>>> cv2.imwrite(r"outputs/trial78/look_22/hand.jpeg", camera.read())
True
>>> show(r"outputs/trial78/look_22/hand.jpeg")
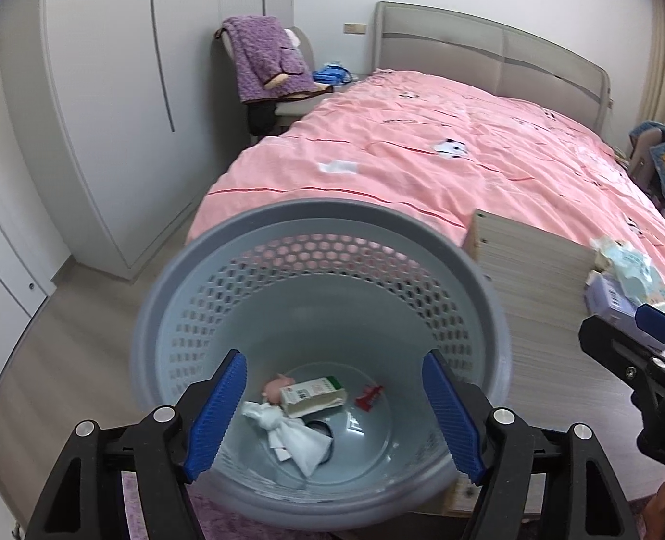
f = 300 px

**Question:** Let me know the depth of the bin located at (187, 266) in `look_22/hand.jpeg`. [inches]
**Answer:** 8.8 inches

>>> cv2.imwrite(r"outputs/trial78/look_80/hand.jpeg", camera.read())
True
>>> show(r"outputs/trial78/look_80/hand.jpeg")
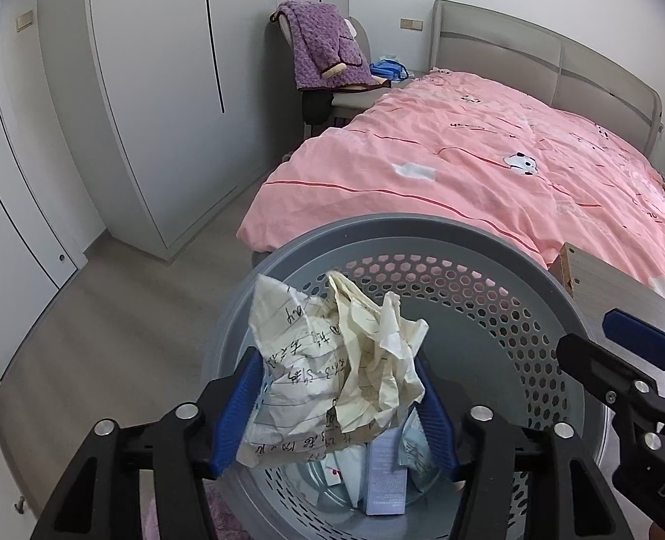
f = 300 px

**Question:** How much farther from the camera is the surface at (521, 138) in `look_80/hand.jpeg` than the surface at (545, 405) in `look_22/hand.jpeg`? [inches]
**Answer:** 20.5 inches

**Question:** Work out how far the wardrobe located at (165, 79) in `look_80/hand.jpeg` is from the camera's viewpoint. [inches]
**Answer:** 30.2 inches

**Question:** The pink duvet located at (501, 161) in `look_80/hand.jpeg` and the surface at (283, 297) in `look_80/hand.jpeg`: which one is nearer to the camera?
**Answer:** the surface at (283, 297) in `look_80/hand.jpeg`

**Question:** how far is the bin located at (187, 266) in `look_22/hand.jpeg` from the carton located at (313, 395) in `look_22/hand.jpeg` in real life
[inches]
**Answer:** 8.8 inches

